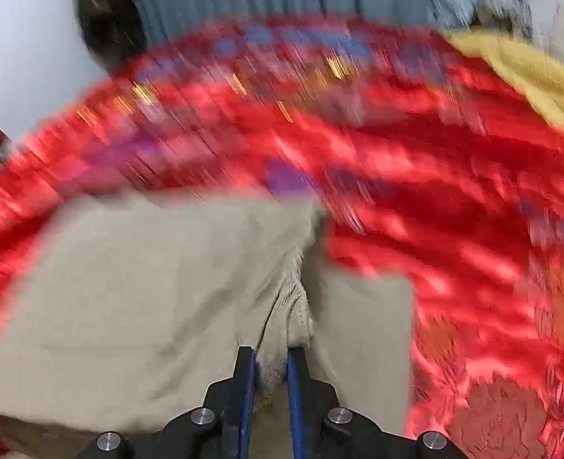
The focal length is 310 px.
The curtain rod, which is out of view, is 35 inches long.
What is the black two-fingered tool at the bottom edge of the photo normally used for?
Gripping and picking things up
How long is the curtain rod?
35 inches
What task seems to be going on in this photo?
A gripper seems to be handling a piece of cloth, perhaps to fold or move it.
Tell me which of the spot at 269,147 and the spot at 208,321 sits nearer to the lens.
the spot at 208,321
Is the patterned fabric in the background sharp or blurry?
Mostly blurry
